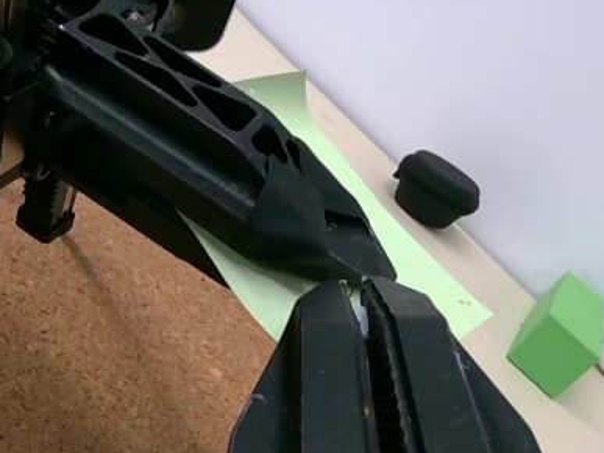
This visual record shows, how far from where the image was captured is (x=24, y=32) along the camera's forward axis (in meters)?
0.099

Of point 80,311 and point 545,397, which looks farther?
point 545,397

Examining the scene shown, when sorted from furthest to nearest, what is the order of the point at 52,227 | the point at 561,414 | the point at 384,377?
1. the point at 561,414
2. the point at 52,227
3. the point at 384,377

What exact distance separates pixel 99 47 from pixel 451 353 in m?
0.076

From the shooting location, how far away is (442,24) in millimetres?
675

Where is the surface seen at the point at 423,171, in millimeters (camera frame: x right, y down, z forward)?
(110, -50, 560)

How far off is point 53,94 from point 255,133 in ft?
0.114

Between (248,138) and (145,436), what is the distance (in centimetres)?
12.8

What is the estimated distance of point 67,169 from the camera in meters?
0.114

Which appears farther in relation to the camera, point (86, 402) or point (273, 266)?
point (86, 402)

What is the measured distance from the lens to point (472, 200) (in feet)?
1.832

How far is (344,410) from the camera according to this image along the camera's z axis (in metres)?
0.064

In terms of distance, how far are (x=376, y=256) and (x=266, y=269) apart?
0.023 meters

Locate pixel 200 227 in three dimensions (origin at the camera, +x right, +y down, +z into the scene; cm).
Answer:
(-1.8, 0.0, 10.9)

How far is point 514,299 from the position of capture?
1.867 feet

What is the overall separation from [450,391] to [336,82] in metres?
0.713

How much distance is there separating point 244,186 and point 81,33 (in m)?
0.038

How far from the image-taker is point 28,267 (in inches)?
8.85

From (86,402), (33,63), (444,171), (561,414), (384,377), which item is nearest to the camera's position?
(384,377)

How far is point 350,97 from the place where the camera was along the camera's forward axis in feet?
2.434

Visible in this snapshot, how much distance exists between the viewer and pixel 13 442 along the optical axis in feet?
0.549

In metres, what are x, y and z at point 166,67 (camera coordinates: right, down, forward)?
(-0.024, -0.028, 0.109)

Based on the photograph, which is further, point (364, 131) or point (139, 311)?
point (364, 131)
